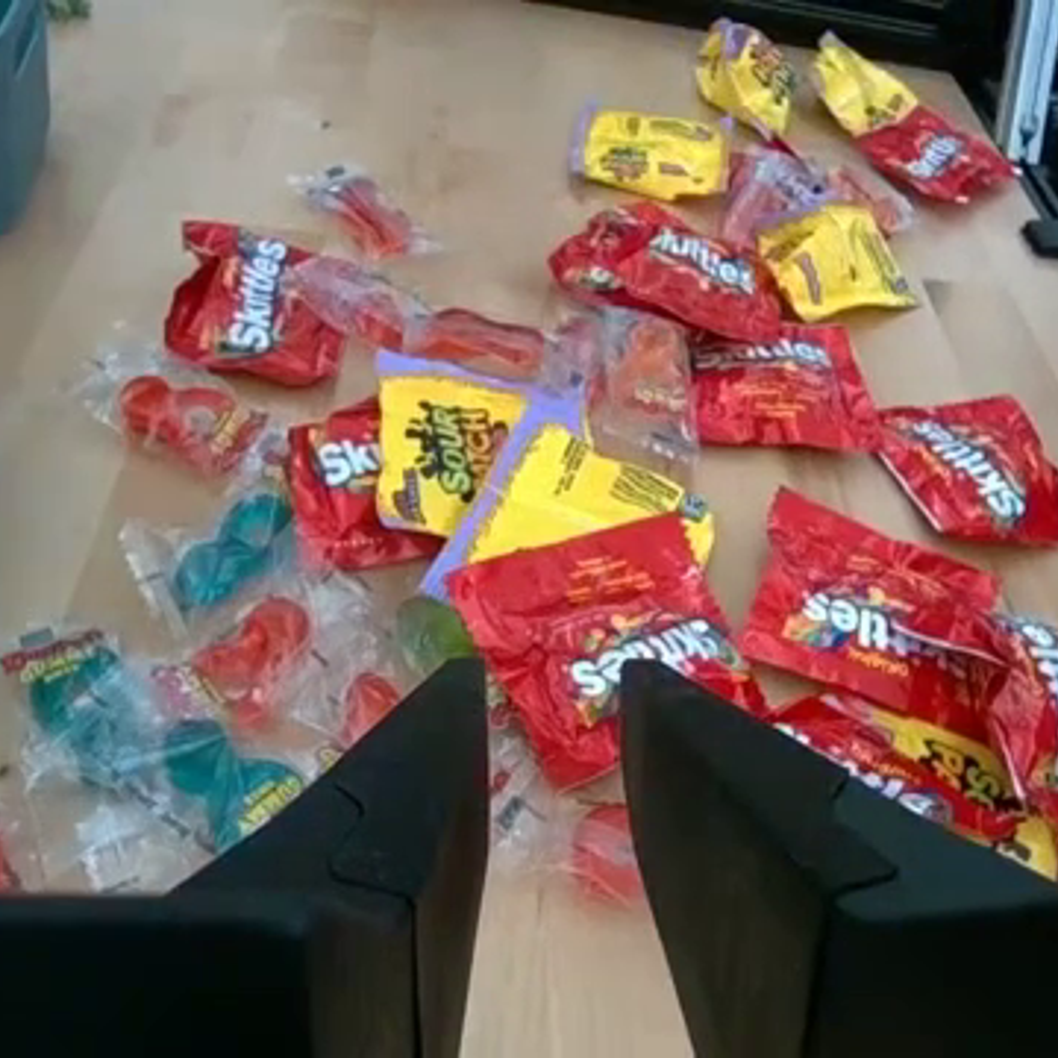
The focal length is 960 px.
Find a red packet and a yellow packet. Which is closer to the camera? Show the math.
Red packet: pixel (242, 327), depth ≈ 34.8 cm
Yellow packet: pixel (653, 157), depth ≈ 47.6 cm
Comparison: 34.8 < 47.6
Answer: red packet
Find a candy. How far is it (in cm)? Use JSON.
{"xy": [965, 459], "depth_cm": 35.7}
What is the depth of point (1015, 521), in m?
0.342
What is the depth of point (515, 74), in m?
0.532
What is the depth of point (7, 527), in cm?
29.1
